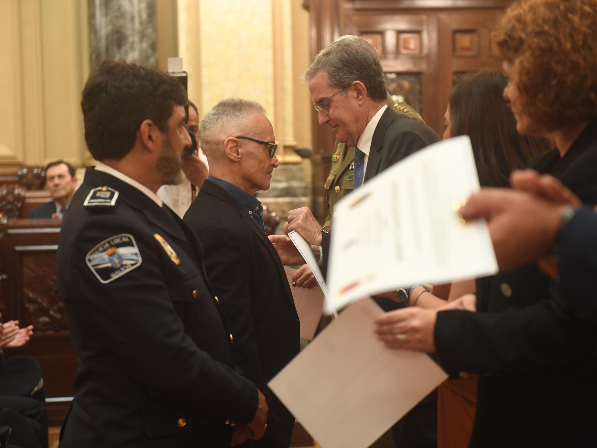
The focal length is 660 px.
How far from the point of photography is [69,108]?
788cm

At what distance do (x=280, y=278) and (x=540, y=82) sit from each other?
108cm

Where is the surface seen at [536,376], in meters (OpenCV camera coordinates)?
(0.43, 0.28, 1.18)

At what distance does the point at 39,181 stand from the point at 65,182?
3.73ft

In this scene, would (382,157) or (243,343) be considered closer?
(243,343)

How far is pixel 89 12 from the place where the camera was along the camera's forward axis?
7426 mm

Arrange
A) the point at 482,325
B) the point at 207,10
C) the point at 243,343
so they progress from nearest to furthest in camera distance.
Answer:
the point at 482,325, the point at 243,343, the point at 207,10

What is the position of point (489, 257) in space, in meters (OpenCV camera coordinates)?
(0.25, 0.04, 0.84)

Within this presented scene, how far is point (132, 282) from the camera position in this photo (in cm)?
145

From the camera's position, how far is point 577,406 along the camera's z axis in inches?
45.3

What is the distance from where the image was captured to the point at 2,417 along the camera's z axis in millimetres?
2647

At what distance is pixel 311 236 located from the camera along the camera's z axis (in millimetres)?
2284

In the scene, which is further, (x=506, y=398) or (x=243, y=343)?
(x=243, y=343)

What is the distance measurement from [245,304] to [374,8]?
5839 millimetres

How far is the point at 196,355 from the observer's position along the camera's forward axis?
1494 mm

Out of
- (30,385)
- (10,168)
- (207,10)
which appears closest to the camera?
(30,385)

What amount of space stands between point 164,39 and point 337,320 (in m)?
7.11

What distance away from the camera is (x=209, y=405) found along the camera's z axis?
1.53 m

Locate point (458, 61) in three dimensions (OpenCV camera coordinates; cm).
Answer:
(177, -180, 727)

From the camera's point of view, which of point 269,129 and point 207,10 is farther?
point 207,10

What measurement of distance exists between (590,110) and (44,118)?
304 inches

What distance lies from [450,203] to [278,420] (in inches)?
49.1

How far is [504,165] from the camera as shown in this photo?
63.6 inches
